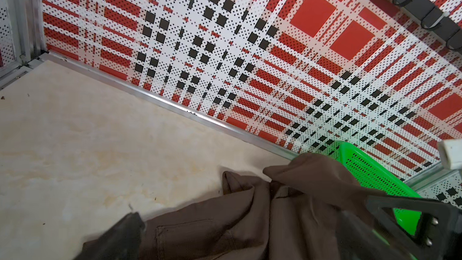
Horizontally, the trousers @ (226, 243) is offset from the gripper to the left.
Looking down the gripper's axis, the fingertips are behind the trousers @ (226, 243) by 156 mm.
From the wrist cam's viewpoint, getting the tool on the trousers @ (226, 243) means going down.
